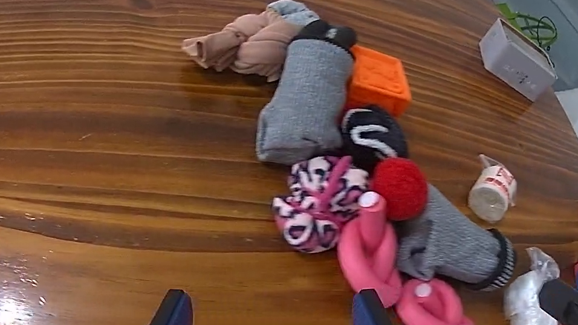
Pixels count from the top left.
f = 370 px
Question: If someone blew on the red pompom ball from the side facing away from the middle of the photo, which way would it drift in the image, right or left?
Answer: left

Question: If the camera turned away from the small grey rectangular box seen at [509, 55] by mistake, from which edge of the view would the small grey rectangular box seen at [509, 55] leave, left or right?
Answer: right

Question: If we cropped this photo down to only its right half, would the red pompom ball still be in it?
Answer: yes

